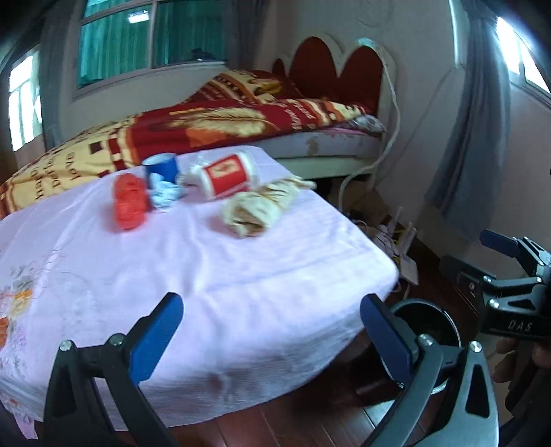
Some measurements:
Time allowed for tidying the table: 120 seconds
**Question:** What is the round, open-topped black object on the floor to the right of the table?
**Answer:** It looks like a black bin.

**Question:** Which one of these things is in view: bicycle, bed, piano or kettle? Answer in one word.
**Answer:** Bed

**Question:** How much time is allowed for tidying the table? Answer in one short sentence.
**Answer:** The time allowed is 120 seconds.

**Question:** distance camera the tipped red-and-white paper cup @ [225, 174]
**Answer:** 293mm

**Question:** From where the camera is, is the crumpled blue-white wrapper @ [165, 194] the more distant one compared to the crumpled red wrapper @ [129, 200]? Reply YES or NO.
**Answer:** YES

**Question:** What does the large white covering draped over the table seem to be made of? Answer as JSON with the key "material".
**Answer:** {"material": "fabric"}

